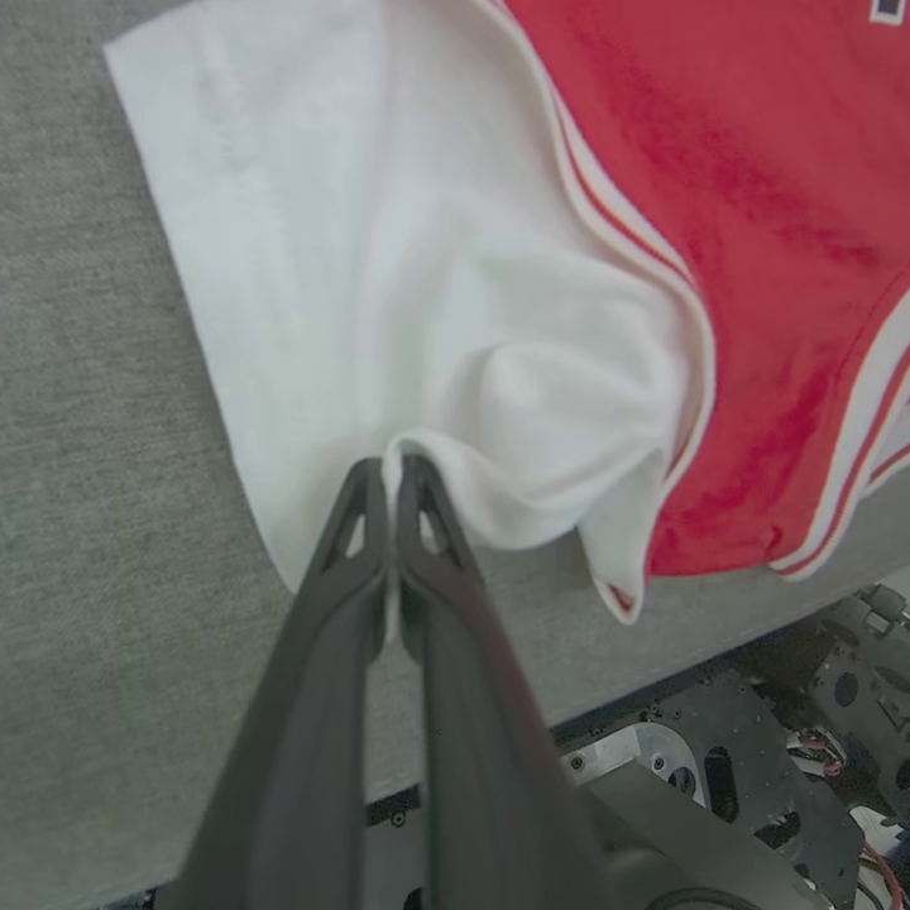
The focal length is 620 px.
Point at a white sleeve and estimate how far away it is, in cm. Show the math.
Position in the image: (430, 324)
Endpoints: (211, 375), (606, 249)
Apparent size = √((606 − 211)² + (375 − 249)²) = 415 px
Physical size ≈ 7.9 cm
Depth = focal length × physical size / apparent size = 620 × 7.9 / 415 = 11.8 cm
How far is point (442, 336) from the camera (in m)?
0.118
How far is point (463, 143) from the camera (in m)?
0.116
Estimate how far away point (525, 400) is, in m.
0.116
